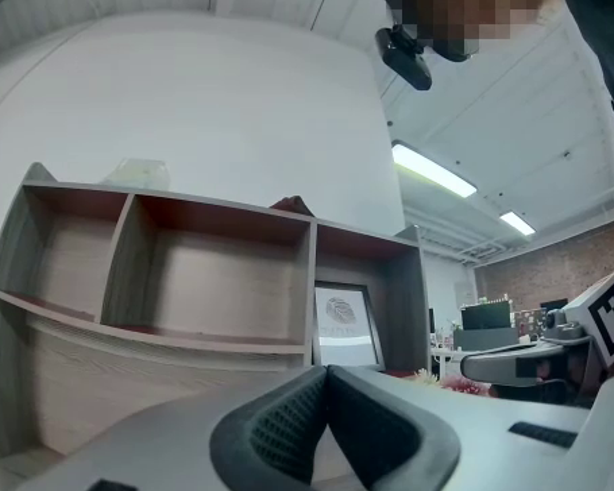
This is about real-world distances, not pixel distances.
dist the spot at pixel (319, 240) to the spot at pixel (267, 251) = 0.118 m
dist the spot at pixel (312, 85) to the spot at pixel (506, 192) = 3.479 m
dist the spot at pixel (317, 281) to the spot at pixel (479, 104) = 2.511 m
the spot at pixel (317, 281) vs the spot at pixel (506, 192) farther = The spot at pixel (506, 192)
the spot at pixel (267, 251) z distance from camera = 0.455 m
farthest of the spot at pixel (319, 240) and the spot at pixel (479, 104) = The spot at pixel (479, 104)
